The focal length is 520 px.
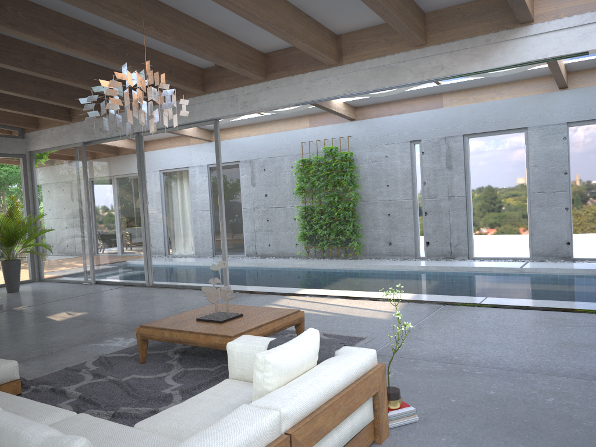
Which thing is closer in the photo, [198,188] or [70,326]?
[70,326]

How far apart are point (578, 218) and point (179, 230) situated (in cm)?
707

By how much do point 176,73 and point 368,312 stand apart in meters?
4.39

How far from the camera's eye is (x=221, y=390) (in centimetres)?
294

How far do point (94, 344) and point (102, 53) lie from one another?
3.59m

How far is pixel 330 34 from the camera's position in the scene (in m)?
6.61

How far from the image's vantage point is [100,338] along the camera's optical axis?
5660mm

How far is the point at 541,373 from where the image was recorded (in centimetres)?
377

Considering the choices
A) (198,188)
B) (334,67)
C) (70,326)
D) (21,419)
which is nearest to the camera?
(21,419)

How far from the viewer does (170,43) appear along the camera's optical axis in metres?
5.99

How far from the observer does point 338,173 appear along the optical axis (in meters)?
11.5

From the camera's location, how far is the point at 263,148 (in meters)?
12.8

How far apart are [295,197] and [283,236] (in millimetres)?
1132

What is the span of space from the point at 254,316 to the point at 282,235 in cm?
803

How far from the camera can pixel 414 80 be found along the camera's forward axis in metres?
6.28

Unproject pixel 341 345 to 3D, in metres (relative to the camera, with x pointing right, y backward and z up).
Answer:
(0.25, -2.93, -0.69)

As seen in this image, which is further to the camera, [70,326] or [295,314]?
[70,326]

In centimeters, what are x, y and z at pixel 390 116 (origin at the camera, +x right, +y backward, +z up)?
(196, -1096, 228)

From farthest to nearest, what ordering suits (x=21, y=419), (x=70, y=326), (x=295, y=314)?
(x=70, y=326), (x=295, y=314), (x=21, y=419)

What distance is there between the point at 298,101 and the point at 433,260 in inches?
197

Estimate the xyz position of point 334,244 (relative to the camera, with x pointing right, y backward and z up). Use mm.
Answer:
(823, -11672, -480)

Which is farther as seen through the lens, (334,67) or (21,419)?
(334,67)

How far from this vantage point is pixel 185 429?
2.49 metres
